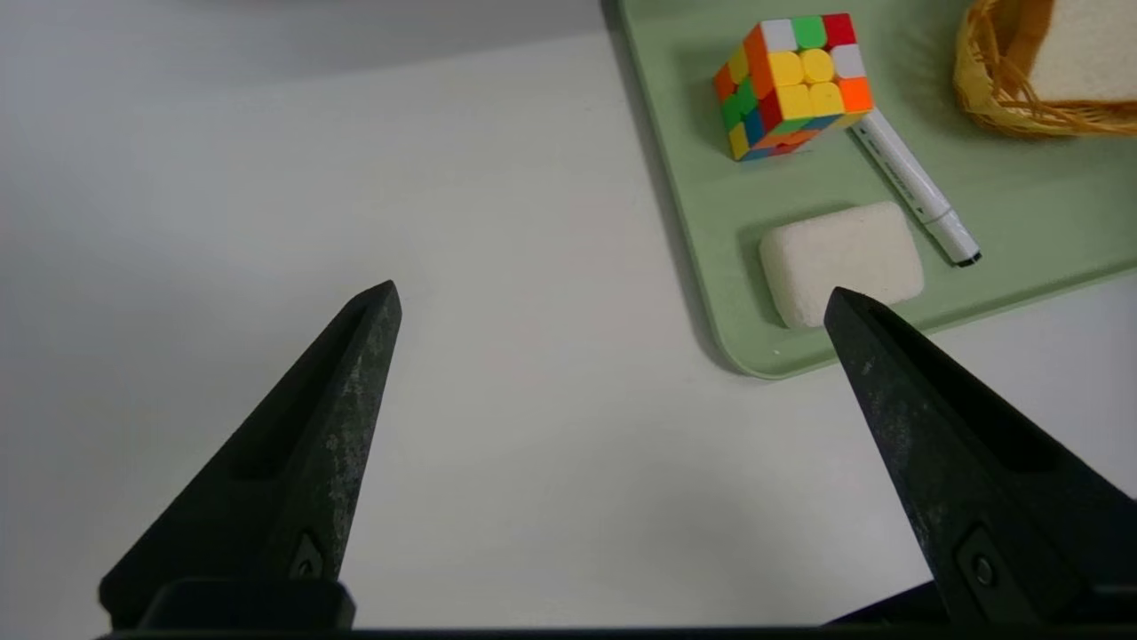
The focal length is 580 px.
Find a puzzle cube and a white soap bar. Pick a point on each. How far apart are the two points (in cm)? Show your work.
Puzzle cube: pixel (791, 83), depth ≈ 29.2 cm
White soap bar: pixel (846, 250), depth ≈ 31.8 cm
Offset across the image ≈ 9.2 cm
Depth offset = 31.8 - 29.2 = 2.6 cm
Total distance = √(offset across the image² + depth offset²) = √(9.2² + 2.6²) = 9.6 cm
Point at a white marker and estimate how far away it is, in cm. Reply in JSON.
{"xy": [874, 132], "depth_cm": 34.7}
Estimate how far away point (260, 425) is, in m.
0.082
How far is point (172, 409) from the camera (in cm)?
27.6
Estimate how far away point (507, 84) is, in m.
0.326
